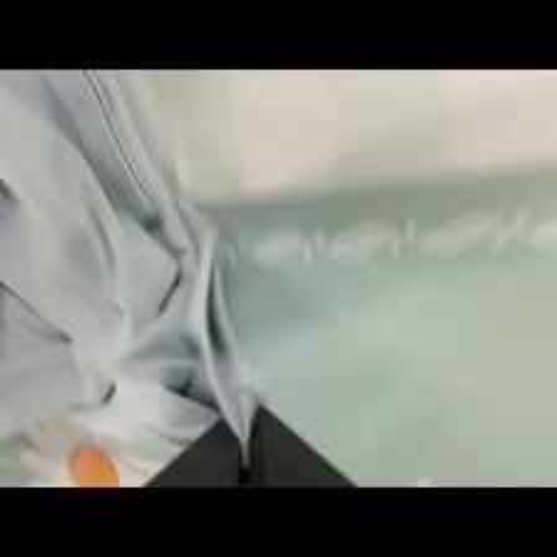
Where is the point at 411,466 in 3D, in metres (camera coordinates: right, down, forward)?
(0.066, 0.060, 0.221)

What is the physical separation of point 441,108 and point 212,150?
0.282ft

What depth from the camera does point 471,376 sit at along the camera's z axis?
0.663 ft

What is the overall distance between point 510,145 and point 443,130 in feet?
0.066

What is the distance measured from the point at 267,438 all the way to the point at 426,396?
7.9 centimetres

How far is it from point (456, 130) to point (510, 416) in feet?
0.323

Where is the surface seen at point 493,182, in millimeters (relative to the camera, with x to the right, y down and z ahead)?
(78, -40, 178)

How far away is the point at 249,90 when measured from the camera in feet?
0.673

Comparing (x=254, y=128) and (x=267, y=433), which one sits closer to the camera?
(x=267, y=433)

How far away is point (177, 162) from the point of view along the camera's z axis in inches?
9.31

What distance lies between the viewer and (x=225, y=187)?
0.230 m

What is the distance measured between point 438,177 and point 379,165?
0.065ft

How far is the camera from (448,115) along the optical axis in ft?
0.578

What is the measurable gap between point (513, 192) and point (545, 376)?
62 mm

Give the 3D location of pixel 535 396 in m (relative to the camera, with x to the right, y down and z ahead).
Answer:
(0.099, 0.029, 0.192)

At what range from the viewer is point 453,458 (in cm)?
21.1

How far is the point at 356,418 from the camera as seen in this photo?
0.753ft

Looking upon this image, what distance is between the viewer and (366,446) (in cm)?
22.9

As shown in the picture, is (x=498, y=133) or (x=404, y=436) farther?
(x=404, y=436)

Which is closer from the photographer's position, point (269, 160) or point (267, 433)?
point (267, 433)

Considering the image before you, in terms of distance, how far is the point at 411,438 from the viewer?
21.8cm
